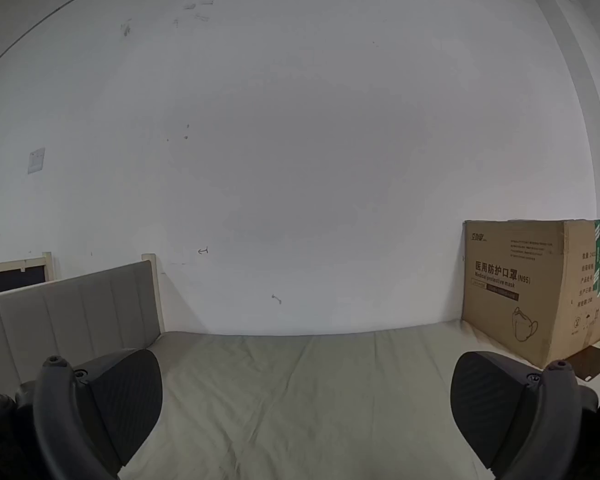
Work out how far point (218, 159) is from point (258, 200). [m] 0.273 m
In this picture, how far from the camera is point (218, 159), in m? 1.127 m
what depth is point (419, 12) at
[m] 1.035 m
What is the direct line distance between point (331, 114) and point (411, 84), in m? 0.459 m
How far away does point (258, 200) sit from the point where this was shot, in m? 1.135 m
